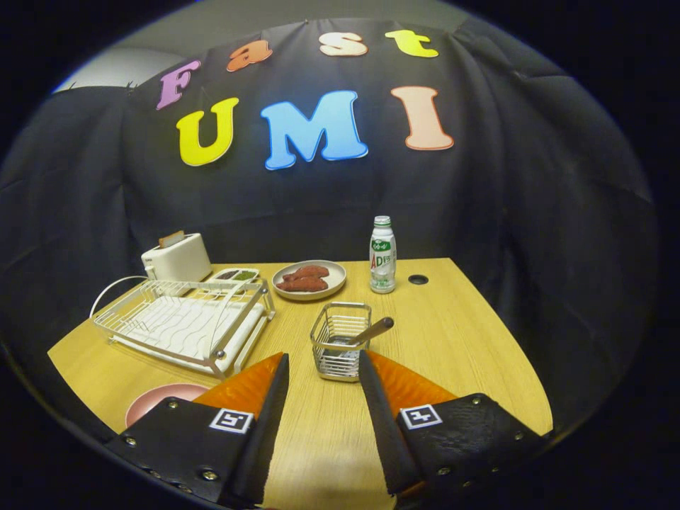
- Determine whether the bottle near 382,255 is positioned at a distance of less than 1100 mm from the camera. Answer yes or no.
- Yes
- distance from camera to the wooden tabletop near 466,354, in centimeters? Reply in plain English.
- The wooden tabletop near 466,354 lies at roughly 30.6 cm from the camera.
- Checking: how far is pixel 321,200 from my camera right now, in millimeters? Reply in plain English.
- Pixel 321,200 lies at roughly 742 mm from the camera.
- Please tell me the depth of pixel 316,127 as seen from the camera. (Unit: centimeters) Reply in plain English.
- The z-distance from the camera to pixel 316,127 is 65.7 cm.
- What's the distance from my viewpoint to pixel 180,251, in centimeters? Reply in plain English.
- The range from the camera to pixel 180,251 is 58.5 cm.
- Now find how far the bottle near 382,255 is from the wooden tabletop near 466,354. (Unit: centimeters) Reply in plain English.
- From the wooden tabletop near 466,354 to the bottle near 382,255 it is 29.7 cm.
